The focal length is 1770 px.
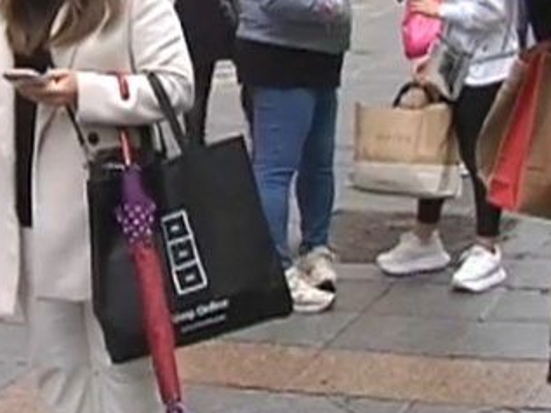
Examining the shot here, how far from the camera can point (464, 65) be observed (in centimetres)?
676

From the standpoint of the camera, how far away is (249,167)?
4.43 meters

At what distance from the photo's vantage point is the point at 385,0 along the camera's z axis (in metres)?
18.3

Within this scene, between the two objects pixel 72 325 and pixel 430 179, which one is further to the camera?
pixel 430 179

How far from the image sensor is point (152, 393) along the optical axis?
4.49m

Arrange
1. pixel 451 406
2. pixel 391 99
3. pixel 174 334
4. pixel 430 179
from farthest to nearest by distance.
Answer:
1. pixel 391 99
2. pixel 430 179
3. pixel 451 406
4. pixel 174 334

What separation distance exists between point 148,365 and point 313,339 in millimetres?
2032

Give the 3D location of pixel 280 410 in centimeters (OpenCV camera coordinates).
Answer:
(2, 64, 562)

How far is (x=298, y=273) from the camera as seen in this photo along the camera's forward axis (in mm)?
6992

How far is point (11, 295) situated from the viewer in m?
4.38

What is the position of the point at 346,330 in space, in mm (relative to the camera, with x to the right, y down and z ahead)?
(260, 455, 6529)

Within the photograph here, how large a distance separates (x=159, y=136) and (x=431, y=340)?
2.22m

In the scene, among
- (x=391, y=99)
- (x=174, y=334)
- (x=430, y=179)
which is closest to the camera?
(x=174, y=334)

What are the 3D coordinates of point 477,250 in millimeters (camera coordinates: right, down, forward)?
(805, 176, 7140)

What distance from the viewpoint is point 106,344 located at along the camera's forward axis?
4279mm

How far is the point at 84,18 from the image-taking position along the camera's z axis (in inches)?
168

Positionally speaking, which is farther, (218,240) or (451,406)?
(451,406)

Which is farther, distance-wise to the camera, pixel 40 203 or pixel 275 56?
pixel 275 56

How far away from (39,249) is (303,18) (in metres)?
2.34

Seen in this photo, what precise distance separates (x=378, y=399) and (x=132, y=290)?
166 centimetres

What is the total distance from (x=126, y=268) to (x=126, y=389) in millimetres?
379

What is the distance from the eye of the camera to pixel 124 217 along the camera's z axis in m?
4.22

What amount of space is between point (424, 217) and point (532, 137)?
2238mm
